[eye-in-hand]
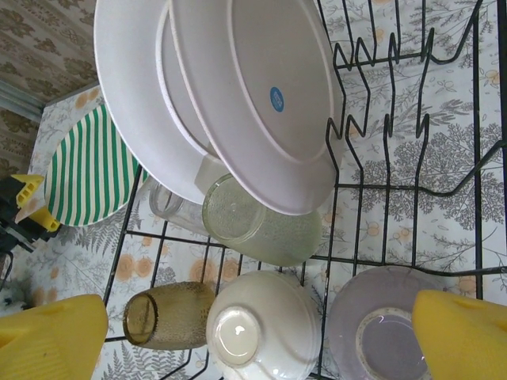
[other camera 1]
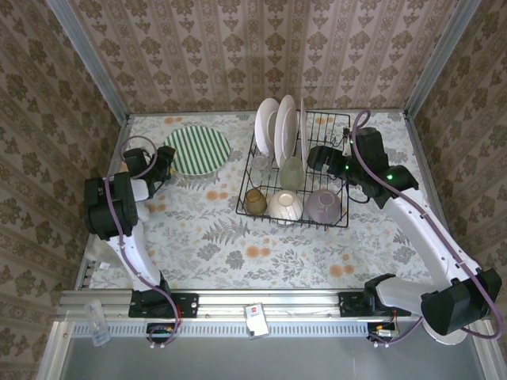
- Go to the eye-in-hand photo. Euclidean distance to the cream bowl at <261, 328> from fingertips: 182 millimetres.
